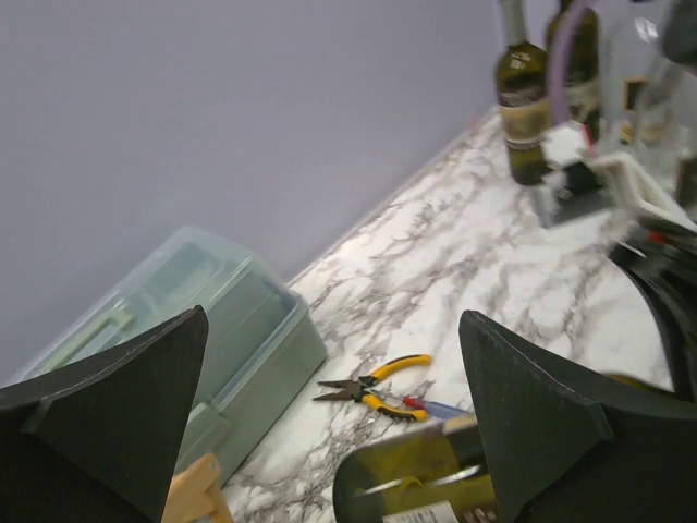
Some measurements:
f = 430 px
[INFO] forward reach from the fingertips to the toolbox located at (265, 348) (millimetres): 171
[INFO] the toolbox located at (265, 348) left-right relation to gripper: left
